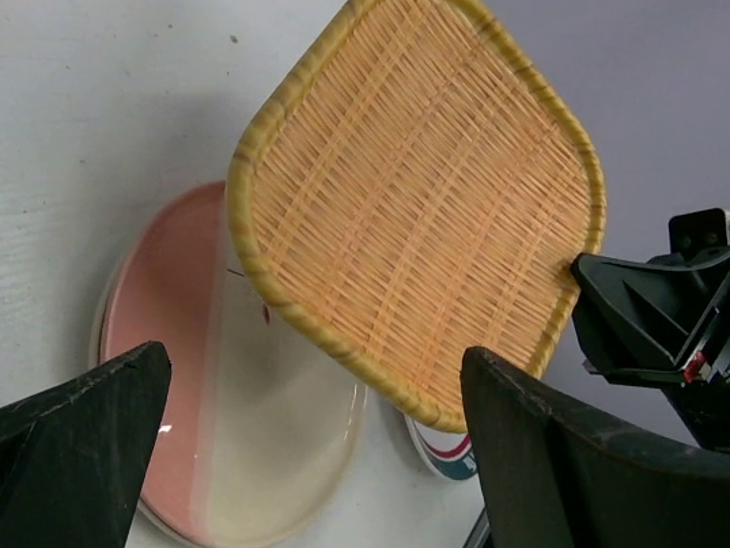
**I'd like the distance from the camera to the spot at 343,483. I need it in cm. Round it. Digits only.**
38

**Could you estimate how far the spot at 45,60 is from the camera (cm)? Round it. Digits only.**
26

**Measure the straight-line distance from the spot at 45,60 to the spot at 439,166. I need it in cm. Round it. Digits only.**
20

